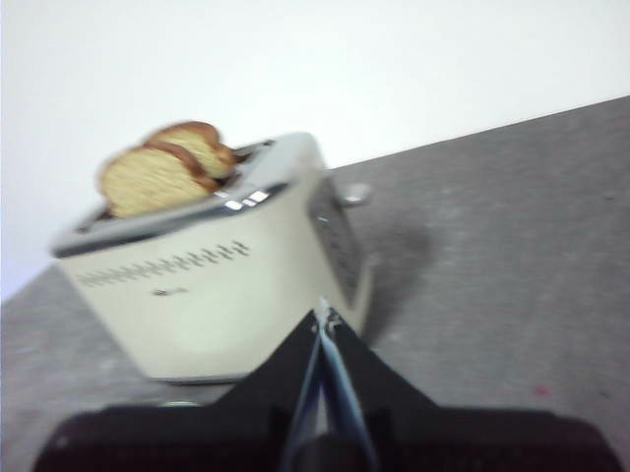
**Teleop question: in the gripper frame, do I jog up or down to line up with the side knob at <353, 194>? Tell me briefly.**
Shift down.

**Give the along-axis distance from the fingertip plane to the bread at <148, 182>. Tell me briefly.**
Approximately 23.6cm.

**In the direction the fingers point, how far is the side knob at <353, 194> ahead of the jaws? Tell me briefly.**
26.3cm from the fingertips.

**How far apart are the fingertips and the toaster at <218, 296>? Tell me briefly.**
Close to 23.5cm.

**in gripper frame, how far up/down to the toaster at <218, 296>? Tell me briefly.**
Go 10.1cm down.

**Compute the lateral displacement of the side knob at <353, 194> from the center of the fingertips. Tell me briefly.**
Best guess: 2.8cm to the right.

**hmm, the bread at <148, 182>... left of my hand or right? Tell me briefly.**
Left.

